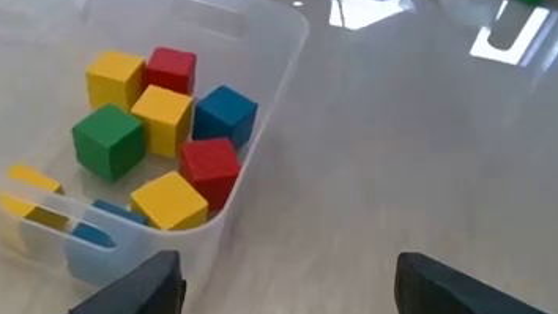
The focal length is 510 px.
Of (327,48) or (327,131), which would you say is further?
(327,48)

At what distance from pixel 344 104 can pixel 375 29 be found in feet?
0.426

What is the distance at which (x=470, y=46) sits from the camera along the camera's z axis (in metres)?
0.502

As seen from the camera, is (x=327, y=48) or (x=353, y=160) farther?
(x=327, y=48)

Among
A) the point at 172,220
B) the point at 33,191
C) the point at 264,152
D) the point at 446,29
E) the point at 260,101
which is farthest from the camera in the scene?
the point at 446,29

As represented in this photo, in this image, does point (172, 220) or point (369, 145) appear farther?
point (369, 145)

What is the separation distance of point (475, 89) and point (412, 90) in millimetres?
60

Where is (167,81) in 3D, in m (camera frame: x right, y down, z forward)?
(-0.074, -0.050, 0.334)

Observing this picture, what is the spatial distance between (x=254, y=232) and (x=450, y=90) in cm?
23.4

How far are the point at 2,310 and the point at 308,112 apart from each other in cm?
24.5

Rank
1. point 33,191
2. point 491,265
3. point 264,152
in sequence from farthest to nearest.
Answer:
point 264,152 > point 491,265 > point 33,191

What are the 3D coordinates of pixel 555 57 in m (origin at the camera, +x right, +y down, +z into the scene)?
(0.261, -0.093, 0.518)

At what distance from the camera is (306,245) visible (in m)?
0.298

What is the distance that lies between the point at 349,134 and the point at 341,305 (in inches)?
5.60

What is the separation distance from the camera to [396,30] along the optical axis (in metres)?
0.502

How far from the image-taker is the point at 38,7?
1.397ft

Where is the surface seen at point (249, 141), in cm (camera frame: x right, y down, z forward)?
(-2.1, -1.1, 35.4)

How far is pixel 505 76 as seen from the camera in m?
0.475

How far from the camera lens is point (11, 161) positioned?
299 mm

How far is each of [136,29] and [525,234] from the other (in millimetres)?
297

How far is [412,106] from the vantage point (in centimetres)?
41.6

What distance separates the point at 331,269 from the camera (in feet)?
0.949

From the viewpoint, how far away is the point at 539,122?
0.433 meters
